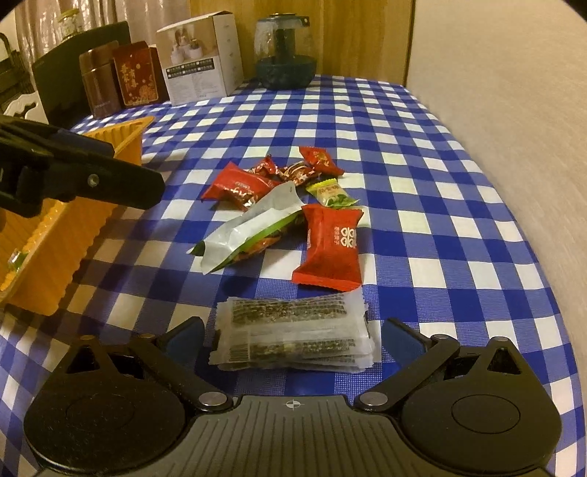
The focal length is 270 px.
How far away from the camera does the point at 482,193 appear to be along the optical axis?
0.248 meters

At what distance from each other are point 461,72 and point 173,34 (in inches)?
20.20

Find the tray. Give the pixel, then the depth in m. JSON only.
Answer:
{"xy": [69, 220], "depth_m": 0.172}

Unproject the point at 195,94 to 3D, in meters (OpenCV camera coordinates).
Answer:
(-0.198, -0.327, 0.470)

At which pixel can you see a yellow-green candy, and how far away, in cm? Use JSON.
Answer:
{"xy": [330, 192], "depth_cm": 23.5}

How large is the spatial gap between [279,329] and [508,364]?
9.9cm

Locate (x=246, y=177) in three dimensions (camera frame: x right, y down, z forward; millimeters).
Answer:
(-39, -67, 230)

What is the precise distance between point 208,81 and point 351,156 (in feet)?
1.184

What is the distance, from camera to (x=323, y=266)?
0.584 ft

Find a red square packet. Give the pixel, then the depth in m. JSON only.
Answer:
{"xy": [332, 247], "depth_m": 0.177}

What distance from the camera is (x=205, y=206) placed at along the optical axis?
248 mm

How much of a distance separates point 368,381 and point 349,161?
23.3 cm

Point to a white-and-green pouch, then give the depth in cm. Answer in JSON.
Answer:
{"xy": [249, 229], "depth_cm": 19.1}

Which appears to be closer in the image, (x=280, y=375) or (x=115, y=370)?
(x=115, y=370)

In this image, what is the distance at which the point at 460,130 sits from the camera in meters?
0.334

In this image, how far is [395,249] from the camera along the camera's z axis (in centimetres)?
20.5

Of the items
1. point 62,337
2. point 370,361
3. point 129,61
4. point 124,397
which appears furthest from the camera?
point 129,61

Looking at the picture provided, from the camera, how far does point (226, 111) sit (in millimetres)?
418

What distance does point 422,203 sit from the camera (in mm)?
241

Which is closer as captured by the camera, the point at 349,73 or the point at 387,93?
the point at 387,93

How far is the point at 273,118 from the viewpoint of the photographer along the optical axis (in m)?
0.383
